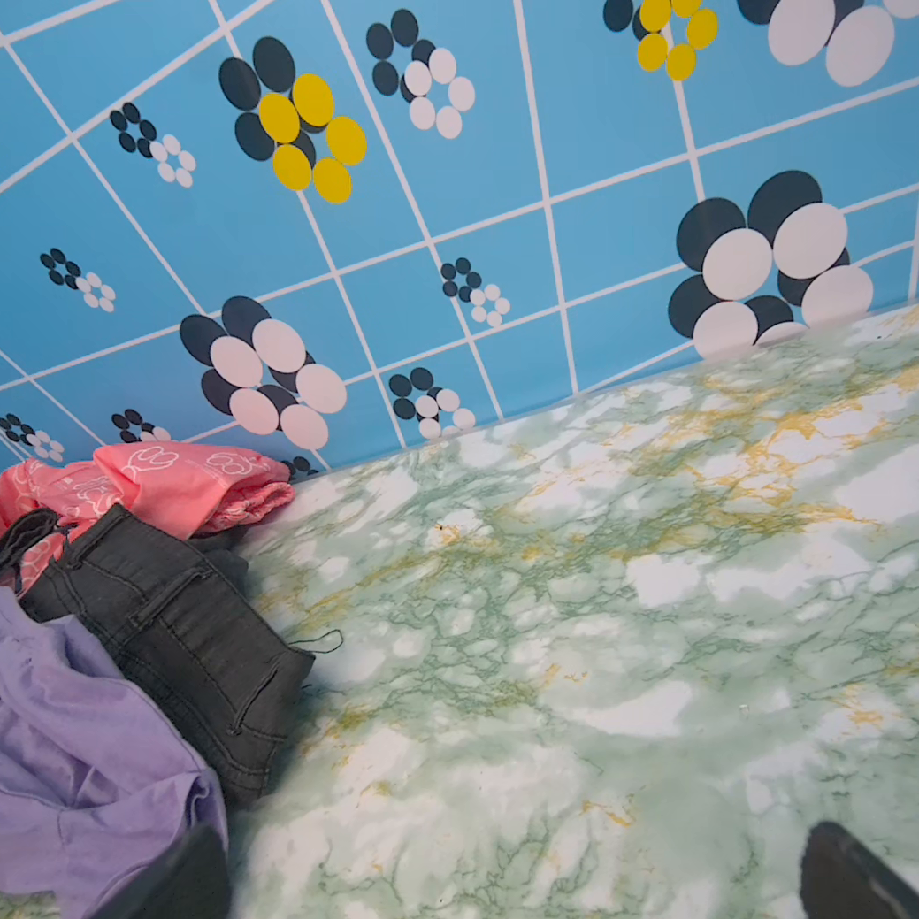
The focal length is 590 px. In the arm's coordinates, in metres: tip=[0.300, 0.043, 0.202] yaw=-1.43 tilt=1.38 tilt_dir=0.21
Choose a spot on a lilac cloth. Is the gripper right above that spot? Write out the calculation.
Lilac cloth: at (1, 764)
Spot straight below the gripper: below the image
Error right in the image ≈ -0.372 m
Error up in the image ≈ 0.155 m
Image right, in the arm's axes = (cos(yaw), sin(yaw)) = (cos(-1.43), sin(-1.43)) = (0.140, -0.990)
Image up, in the arm's axes = (-sin(yaw), cos(yaw)) = (0.990, 0.140)
Move = error right * image right + error up * image up = -0.372 * (0.140, -0.990) + 0.155 * (0.990, 0.140) = (0.101, 0.390) m
Target = tip + move = (0.300, 0.043) + (0.101, 0.390) = (0.401, 0.433) m
Length of the move = sqrt(0.101^2 + 0.390^2) = 0.403 m
Lined up (within 0.02 m)? 0.403 >= 0.02, so no
